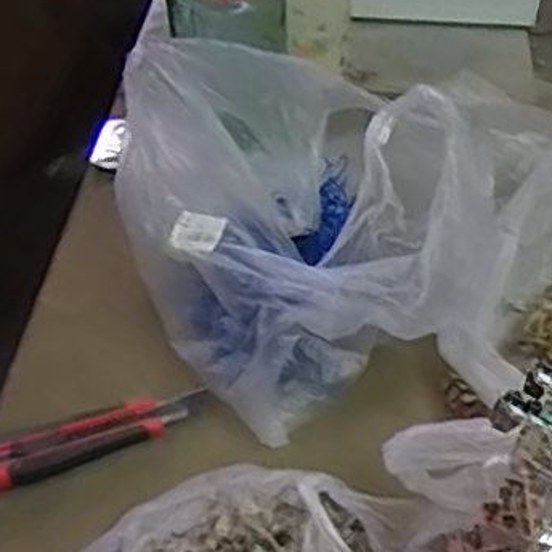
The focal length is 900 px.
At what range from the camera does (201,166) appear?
0.666 m

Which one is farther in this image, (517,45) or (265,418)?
(517,45)

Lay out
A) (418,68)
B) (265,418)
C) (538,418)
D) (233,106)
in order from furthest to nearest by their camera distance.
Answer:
1. (418,68)
2. (233,106)
3. (265,418)
4. (538,418)

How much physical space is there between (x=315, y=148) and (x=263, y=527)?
27.4 cm

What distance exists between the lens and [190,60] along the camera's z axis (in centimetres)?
68.6

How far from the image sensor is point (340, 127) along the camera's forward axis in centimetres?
65.4

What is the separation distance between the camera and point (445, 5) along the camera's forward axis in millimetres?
909

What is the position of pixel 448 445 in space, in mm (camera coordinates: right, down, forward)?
(97, 96, 501)

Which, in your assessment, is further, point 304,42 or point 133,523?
point 304,42

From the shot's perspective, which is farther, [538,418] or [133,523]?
[133,523]

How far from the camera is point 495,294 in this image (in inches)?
24.85

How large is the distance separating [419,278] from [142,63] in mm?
268

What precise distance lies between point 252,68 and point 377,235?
0.175 m

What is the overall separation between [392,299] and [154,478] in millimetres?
200

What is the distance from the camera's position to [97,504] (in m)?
0.595

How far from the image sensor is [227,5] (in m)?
0.730

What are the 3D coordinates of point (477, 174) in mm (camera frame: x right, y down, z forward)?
(129, -66, 572)

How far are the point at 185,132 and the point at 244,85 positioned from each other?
5.5 cm

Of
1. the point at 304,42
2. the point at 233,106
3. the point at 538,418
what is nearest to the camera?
the point at 538,418

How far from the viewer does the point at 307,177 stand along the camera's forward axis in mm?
657

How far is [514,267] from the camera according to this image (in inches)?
25.67

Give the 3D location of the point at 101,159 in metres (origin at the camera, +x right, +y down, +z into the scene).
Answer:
(-0.151, -0.102, 0.816)

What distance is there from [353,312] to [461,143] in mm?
122
